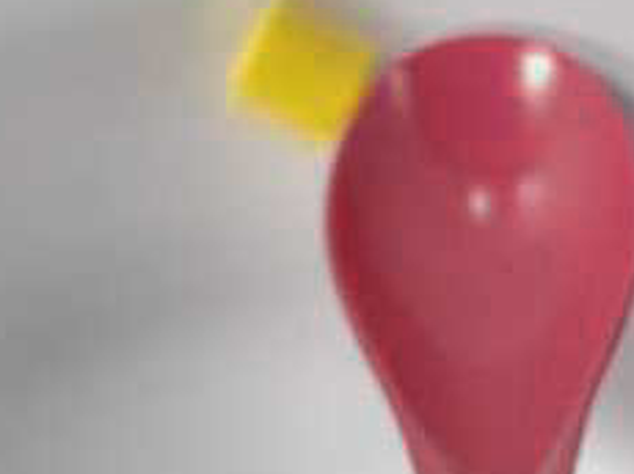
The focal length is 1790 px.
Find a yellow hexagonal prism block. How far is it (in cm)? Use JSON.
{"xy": [301, 64], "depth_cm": 23.6}
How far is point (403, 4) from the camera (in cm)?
23.4
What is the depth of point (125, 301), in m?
0.239
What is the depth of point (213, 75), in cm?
23.7
